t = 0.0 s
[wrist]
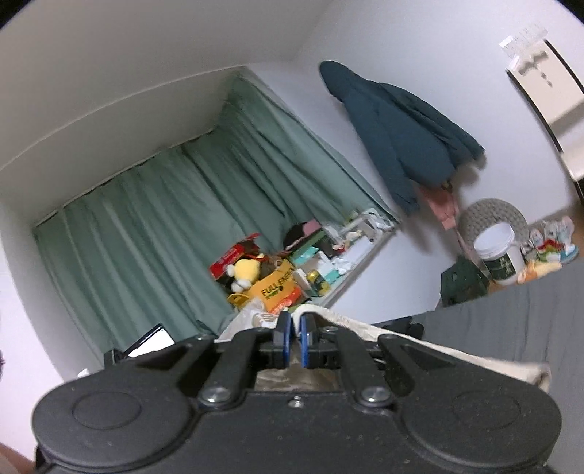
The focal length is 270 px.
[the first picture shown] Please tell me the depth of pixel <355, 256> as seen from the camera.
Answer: about 1.31m
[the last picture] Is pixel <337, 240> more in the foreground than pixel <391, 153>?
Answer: no
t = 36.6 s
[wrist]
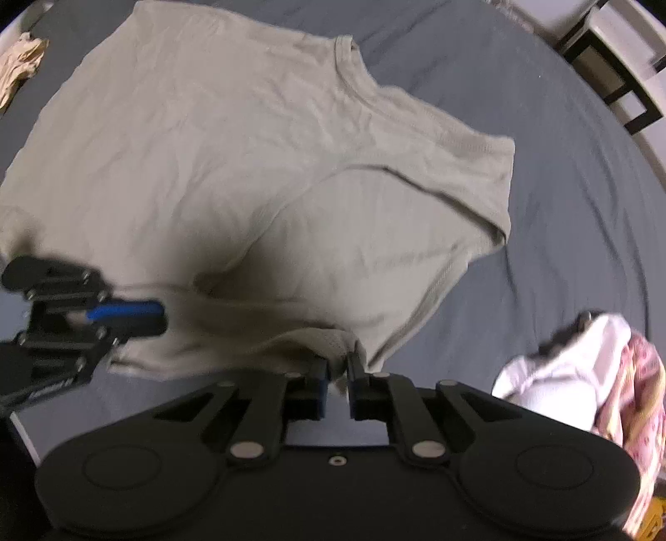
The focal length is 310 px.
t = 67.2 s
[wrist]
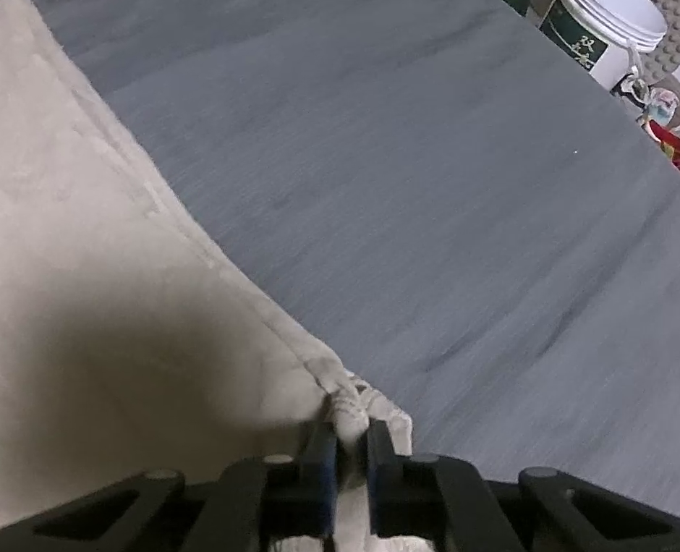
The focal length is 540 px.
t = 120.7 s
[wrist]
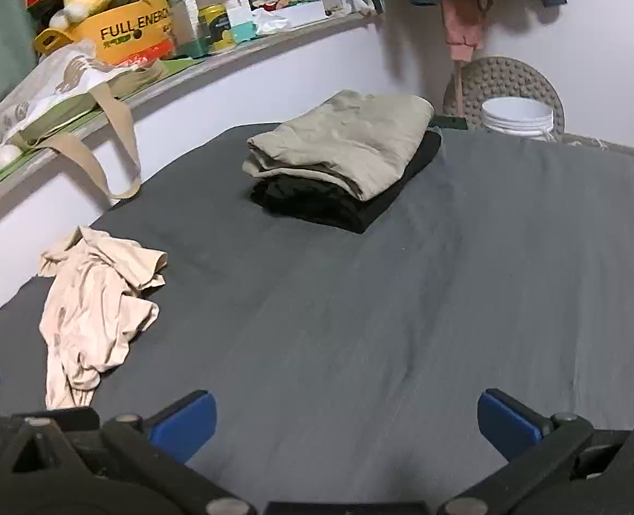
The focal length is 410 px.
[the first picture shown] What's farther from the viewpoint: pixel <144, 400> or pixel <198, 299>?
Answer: pixel <198, 299>
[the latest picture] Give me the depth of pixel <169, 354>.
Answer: about 0.33m
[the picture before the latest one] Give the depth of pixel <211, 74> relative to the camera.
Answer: about 0.24m
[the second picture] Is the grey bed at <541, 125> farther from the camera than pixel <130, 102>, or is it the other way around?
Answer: the grey bed at <541, 125>
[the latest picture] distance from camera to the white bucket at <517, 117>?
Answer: about 1.13m
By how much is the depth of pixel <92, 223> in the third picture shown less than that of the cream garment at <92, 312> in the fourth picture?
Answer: 0.17m
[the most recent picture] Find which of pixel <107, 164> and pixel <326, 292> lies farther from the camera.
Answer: pixel <107, 164>
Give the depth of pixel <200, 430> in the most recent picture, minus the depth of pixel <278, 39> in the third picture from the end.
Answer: -0.11m
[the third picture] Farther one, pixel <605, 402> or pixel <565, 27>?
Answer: pixel <565, 27>
